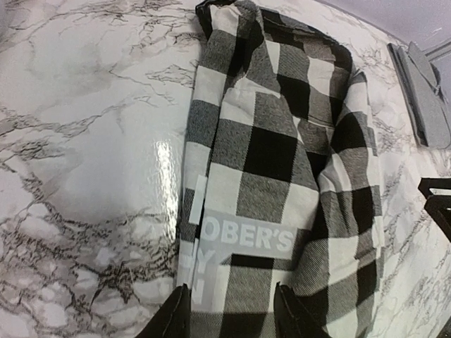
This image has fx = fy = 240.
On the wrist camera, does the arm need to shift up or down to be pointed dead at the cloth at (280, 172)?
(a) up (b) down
(a) up
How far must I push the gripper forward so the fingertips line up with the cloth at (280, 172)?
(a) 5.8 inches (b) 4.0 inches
(b) 4.0 inches
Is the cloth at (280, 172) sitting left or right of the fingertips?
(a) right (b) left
(a) right
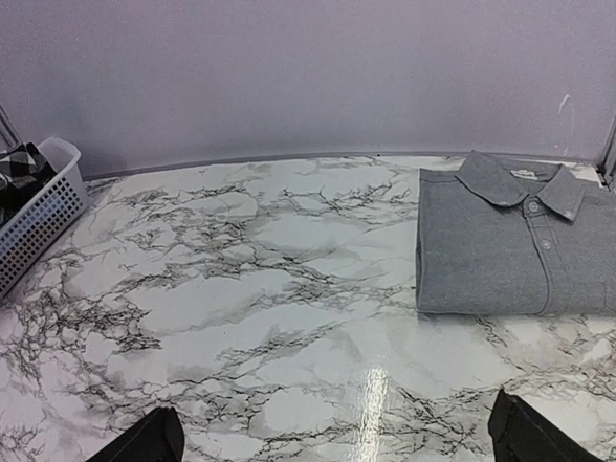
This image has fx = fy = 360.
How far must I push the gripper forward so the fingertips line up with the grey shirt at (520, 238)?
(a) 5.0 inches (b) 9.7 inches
(b) 9.7 inches
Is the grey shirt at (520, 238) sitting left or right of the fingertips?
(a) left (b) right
(b) right
